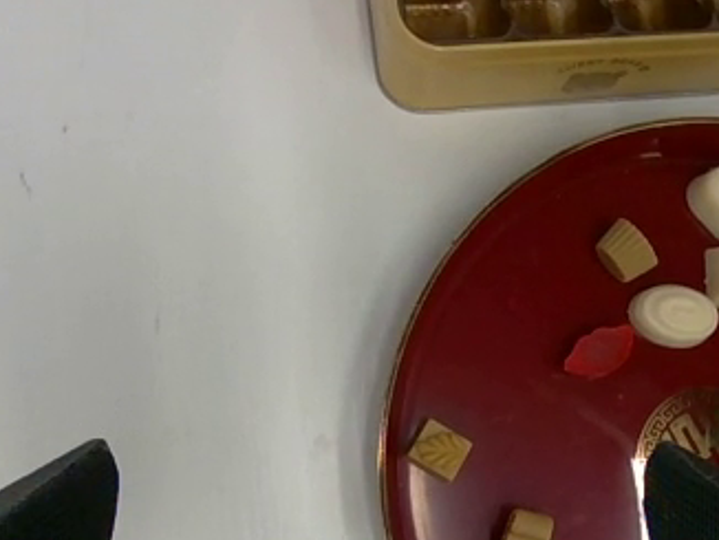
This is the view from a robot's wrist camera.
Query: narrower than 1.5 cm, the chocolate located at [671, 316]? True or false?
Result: False.
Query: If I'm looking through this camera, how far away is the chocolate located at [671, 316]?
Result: 37.3 cm.
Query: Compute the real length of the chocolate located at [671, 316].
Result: 3.9 cm.
